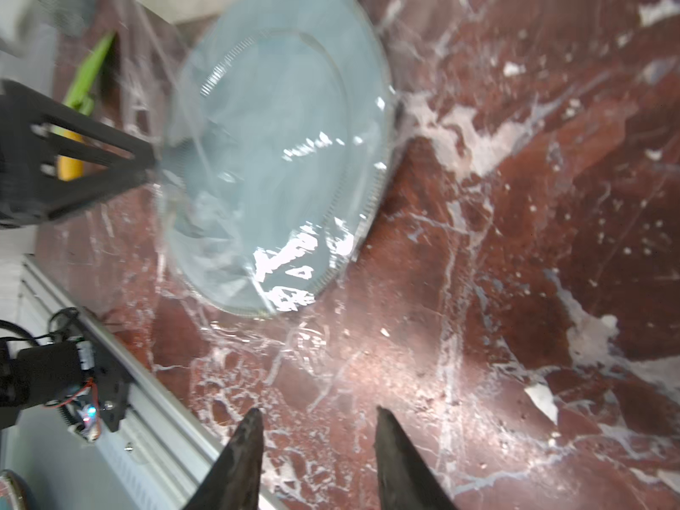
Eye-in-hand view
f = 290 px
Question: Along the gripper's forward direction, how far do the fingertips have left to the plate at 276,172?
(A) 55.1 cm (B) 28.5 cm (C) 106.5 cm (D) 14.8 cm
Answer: D

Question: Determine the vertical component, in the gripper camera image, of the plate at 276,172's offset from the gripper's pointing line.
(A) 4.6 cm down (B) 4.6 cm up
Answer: B

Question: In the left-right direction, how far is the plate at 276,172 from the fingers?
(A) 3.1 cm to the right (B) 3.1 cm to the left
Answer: B

